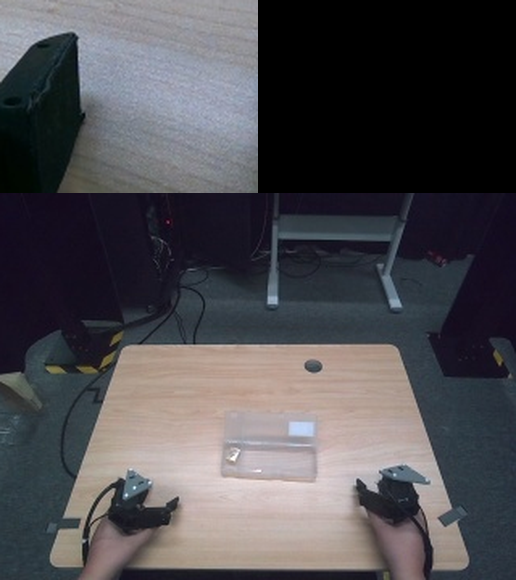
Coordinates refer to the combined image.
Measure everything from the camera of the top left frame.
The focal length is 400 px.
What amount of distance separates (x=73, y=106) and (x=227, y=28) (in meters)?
0.06

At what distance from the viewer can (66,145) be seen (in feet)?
0.28

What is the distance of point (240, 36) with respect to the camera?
0.12 metres

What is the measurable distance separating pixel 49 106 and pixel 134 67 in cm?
4.5

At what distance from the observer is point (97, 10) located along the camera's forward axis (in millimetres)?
123

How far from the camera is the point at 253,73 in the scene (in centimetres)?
11.2

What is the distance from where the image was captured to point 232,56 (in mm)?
115

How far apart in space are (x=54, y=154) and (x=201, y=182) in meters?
0.04

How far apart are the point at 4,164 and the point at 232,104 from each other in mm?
63

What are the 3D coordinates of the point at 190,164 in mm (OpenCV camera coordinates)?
(16, 17, 104)

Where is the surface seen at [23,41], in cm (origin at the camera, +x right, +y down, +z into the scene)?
(-3.1, -1.6, 12.0)

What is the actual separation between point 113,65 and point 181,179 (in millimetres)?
36

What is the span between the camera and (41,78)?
74 millimetres

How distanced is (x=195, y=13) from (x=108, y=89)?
0.04 meters

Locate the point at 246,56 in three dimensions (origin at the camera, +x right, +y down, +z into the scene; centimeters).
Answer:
(3.4, -1.2, 11.5)

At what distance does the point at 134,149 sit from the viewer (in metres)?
0.11

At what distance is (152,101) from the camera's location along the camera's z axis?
111 mm

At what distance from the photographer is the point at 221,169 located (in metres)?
0.10
